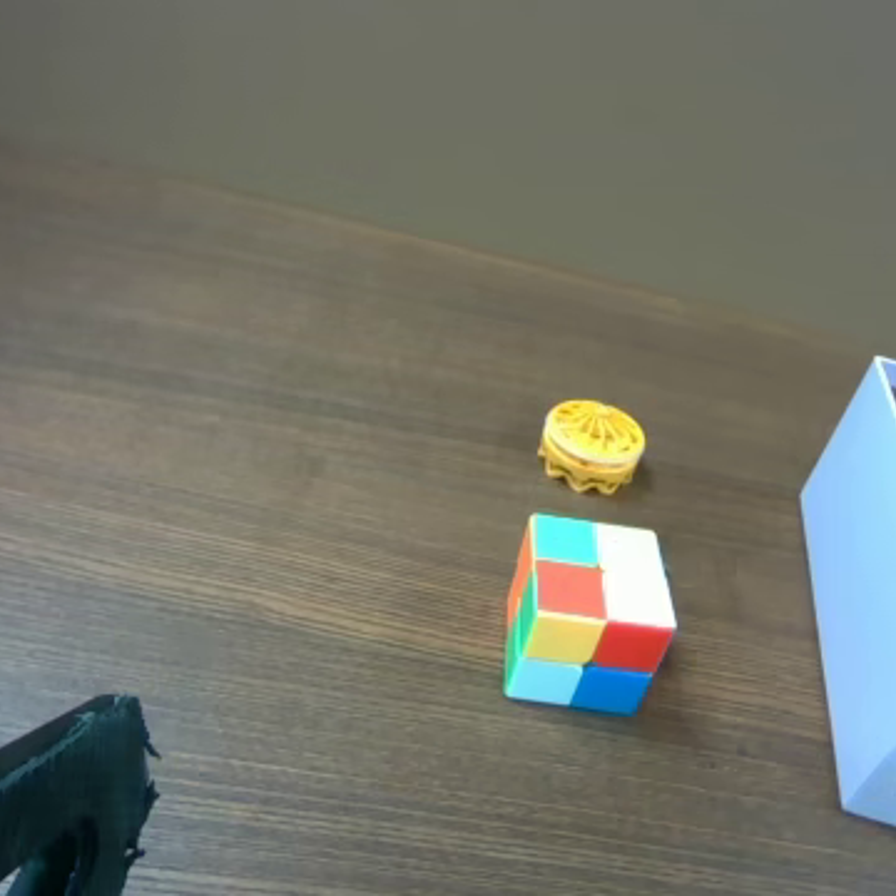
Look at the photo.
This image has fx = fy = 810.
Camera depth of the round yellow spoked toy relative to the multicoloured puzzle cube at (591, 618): farther.
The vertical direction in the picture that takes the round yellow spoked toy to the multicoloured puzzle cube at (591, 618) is down.
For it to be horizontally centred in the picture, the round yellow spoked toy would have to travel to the left.
